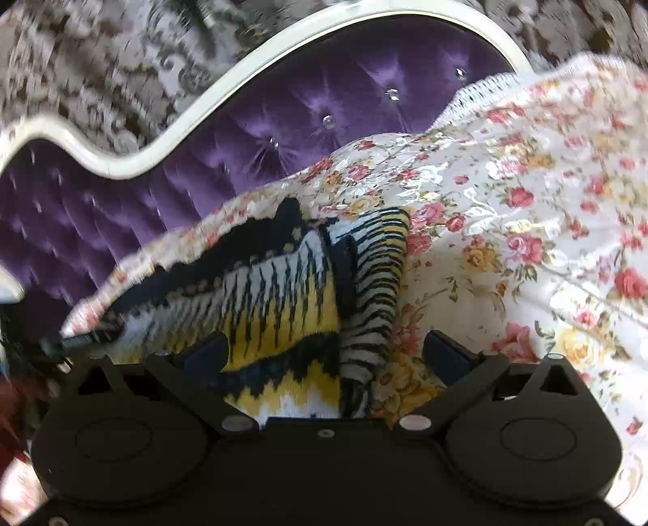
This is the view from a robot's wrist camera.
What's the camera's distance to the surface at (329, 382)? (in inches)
4.6

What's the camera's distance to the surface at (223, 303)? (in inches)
7.9

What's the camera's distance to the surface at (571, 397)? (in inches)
2.0

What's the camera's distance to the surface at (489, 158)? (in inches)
8.7

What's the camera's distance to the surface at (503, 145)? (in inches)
8.9

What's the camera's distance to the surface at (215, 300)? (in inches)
8.3

